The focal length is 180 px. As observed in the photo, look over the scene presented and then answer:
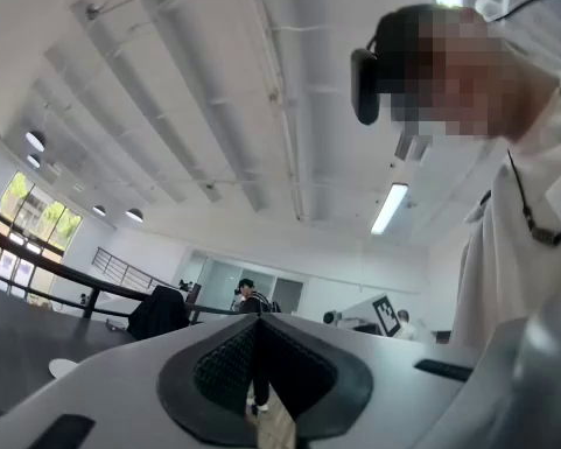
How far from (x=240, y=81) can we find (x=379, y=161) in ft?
7.34

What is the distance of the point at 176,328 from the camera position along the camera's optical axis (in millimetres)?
1277

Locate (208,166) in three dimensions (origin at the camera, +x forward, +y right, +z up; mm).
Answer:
(3723, -1633, 1350)

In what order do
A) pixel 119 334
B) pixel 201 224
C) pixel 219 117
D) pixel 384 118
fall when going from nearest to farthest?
pixel 119 334, pixel 384 118, pixel 219 117, pixel 201 224

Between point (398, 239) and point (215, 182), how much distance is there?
159.07 inches

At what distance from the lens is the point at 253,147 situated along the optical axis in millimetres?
2942

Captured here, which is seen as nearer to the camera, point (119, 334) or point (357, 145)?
point (119, 334)

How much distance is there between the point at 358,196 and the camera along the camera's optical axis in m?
3.11

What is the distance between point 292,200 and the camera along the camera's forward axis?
358.7cm

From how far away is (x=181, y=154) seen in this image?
341.7 centimetres

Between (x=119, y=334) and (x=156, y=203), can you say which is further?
(x=156, y=203)

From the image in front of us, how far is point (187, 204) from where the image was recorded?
5117mm

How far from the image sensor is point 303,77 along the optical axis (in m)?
1.70

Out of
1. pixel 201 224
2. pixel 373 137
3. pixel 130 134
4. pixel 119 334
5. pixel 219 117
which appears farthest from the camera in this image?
pixel 201 224

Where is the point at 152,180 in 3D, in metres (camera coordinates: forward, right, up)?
(4.142, -3.573, 1.277)

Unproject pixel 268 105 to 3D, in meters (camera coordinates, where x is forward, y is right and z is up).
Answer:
(2.196, -0.131, 1.661)

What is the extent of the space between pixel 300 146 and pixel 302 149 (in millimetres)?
67

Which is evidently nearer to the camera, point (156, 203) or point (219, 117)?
point (219, 117)

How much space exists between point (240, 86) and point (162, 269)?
4852mm

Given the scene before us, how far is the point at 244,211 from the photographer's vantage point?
473.1 centimetres

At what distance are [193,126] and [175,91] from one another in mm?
714

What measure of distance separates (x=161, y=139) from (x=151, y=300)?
129.47 inches

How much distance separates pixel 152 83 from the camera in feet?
6.75
